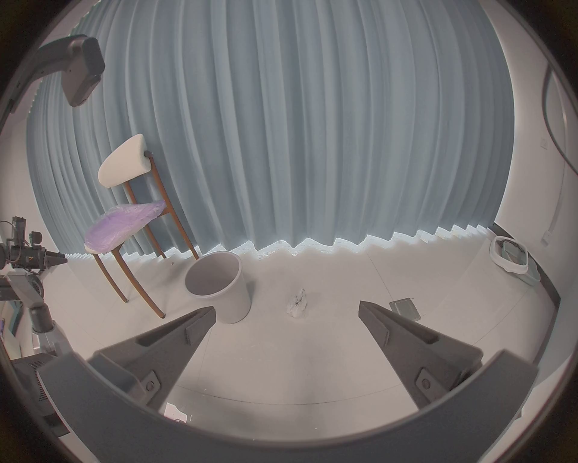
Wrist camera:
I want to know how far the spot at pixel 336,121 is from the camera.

0.577 m or so.

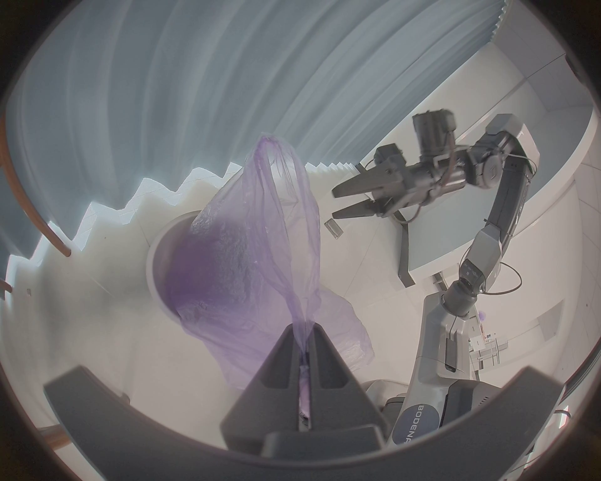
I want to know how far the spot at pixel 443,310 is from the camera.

0.311 m or so.

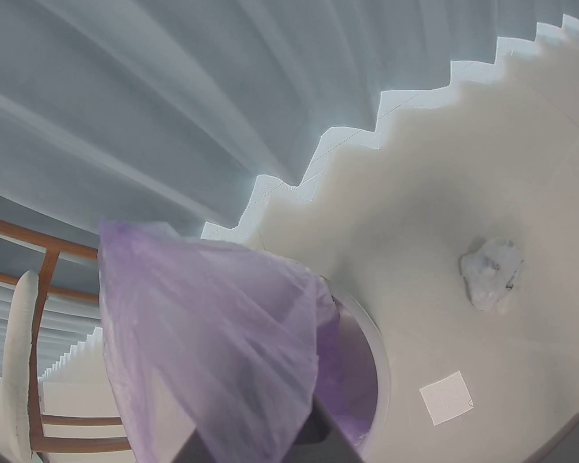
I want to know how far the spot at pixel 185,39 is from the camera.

0.231 m or so.

